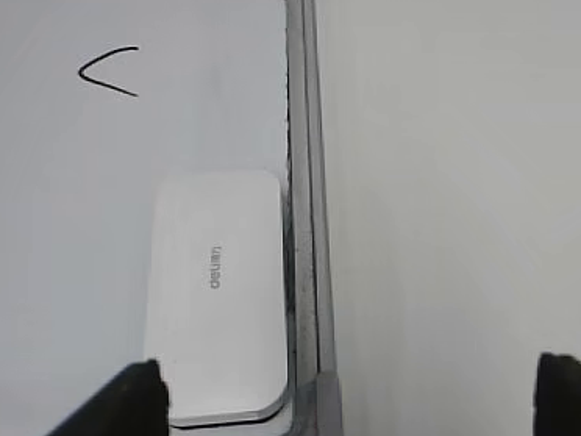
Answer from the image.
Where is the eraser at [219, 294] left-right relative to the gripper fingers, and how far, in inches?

left: 2.1 in

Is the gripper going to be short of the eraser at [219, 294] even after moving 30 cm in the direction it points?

no

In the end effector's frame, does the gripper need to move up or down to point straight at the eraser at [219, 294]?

down

